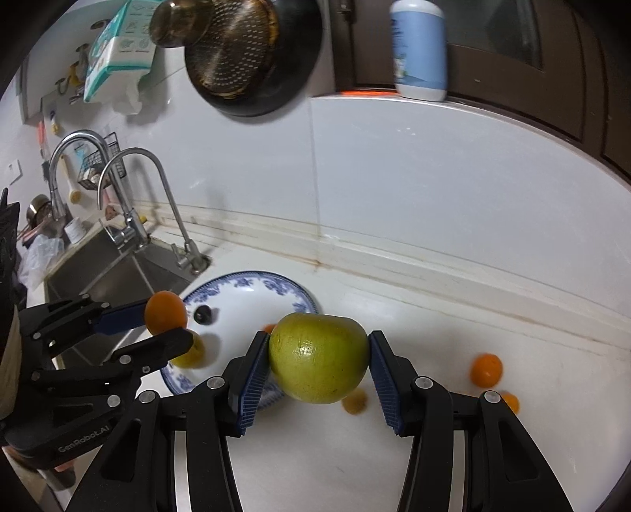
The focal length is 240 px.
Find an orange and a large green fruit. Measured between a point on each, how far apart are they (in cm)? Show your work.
Orange: pixel (166, 311), depth ≈ 12.9 cm
Large green fruit: pixel (319, 358), depth ≈ 9.5 cm
Gap in the image plane ≈ 9.6 cm
Depth gap = 12.9 − 9.5 = 3.4 cm
Total distance = √(gap in the image plane² + depth gap²) = √(9.6² + 3.4²) = 10.2 cm
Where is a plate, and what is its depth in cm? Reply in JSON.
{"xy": [294, 291], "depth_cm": 32.7}
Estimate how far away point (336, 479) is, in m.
0.159
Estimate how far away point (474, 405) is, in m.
0.062
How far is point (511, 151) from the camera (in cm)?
17.0
